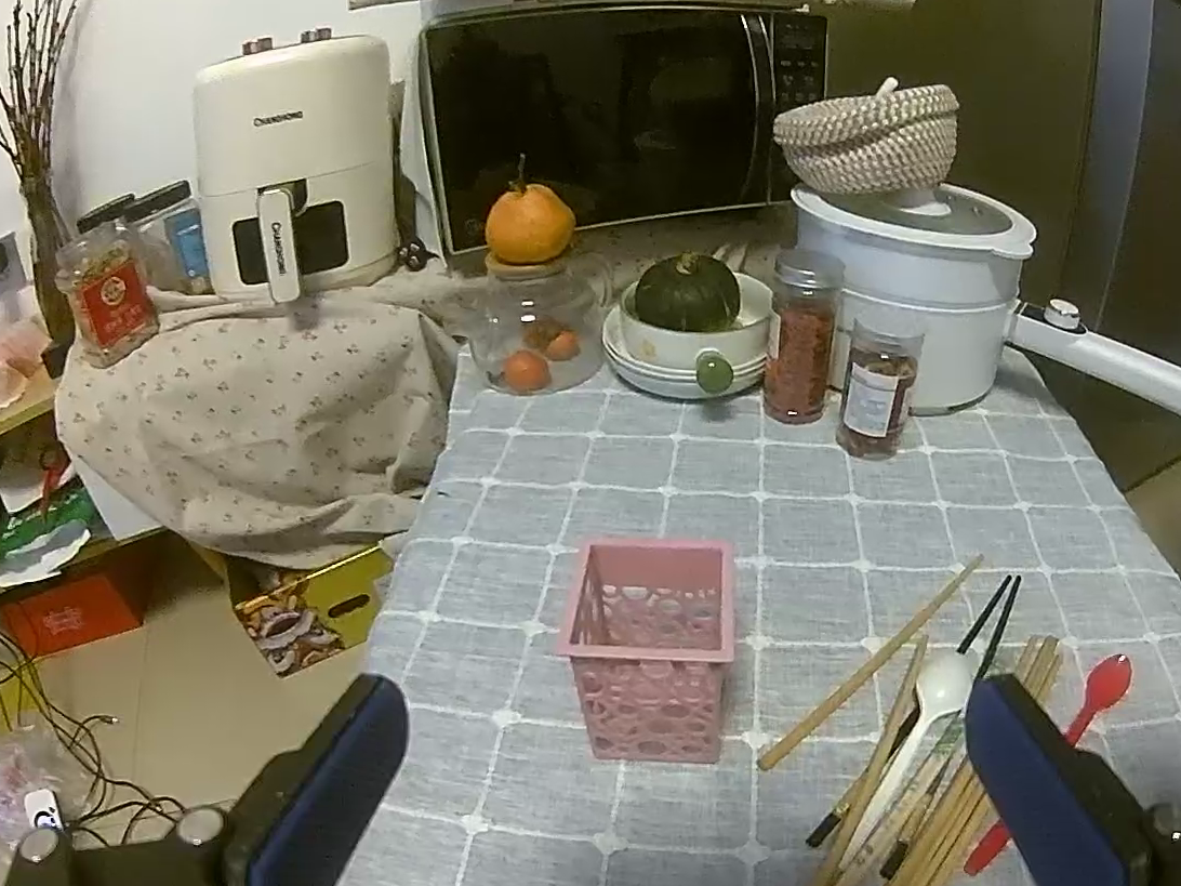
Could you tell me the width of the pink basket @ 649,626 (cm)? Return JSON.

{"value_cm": 7.6}

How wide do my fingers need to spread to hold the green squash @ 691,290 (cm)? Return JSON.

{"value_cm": 9.9}

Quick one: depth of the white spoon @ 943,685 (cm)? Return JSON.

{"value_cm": 35.3}

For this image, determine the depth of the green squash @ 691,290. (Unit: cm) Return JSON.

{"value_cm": 58.0}

